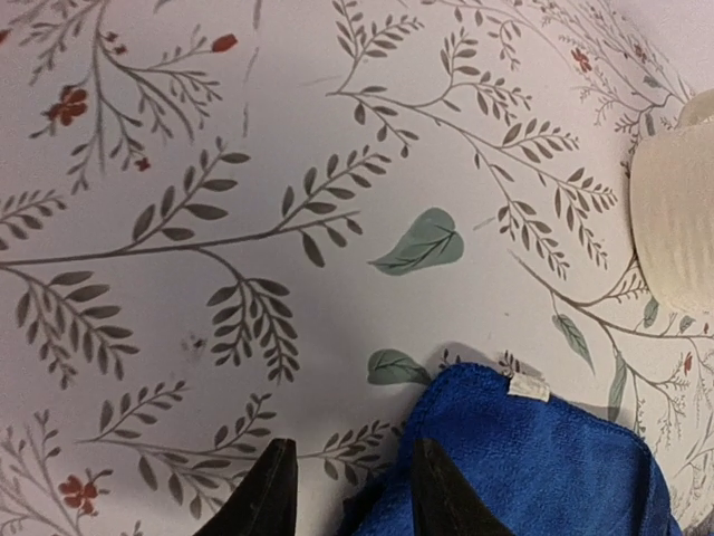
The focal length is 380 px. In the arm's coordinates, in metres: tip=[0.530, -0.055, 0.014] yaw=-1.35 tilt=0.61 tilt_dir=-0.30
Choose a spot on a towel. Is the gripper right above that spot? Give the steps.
Towel: pixel (553, 469)
Going straight down, the gripper lands at: (342, 440)
Offset right in the image ≈ 0.085 m
Offset up in the image ≈ -0.028 m
Image right, in the arm's axes = (cos(yaw), sin(yaw)) = (cos(-1.35), sin(-1.35)) = (0.219, -0.976)
Image up, in the arm's axes = (-sin(yaw), cos(yaw)) = (0.976, 0.219)
Move = offset right · image right + offset up · image up = 0.085 · (0.219, -0.976) + (-0.028) · (0.976, 0.219) = (-0.009, -0.089) m
New position = tip + move = (0.530, -0.055) + (-0.009, -0.089) = (0.521, -0.144) m
Distance to move = √((-0.009)² + (-0.089)²) = 0.089 m
Lined up (within 0.02 m)? 0.089 ≥ 0.02, so no
